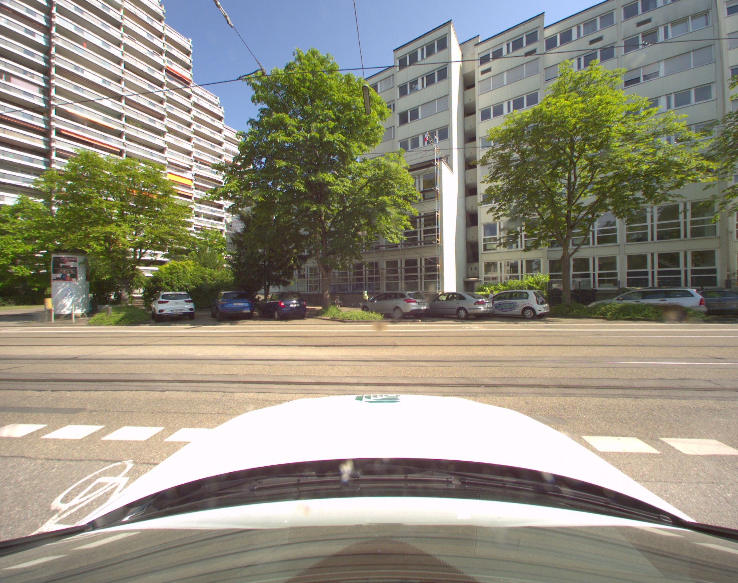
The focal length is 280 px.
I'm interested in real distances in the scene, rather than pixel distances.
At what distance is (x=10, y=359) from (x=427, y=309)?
13.7 m

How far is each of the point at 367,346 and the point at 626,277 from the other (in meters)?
26.4

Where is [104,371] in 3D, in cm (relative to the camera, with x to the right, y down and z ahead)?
(-512, 153, 524)

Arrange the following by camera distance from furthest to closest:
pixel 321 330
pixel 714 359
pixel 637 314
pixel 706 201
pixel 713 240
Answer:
1. pixel 713 240
2. pixel 706 201
3. pixel 637 314
4. pixel 321 330
5. pixel 714 359

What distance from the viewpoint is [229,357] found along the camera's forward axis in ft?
20.2

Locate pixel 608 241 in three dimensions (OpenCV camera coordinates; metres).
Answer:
(23.55, -4.80, 27.79)

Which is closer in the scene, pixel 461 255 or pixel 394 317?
pixel 394 317

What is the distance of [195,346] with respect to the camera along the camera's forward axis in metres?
7.56

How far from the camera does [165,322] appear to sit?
48.8 ft

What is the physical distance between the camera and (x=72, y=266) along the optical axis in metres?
16.8

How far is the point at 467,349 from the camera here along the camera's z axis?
640 cm

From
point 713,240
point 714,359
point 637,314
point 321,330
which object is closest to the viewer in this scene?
point 714,359

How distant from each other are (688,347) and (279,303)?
573 inches

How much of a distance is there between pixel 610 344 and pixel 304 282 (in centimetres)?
2702

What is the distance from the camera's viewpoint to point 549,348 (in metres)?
6.55

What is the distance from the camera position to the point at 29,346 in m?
8.38

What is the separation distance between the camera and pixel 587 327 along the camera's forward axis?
33.4ft

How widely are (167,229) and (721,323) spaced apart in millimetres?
27289

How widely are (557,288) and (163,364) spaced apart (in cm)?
2345

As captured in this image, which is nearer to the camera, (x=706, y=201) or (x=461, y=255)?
(x=706, y=201)

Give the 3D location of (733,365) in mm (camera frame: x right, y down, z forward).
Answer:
(6425, 1332, 4937)

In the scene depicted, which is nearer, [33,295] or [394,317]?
[394,317]

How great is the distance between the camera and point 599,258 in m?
23.9
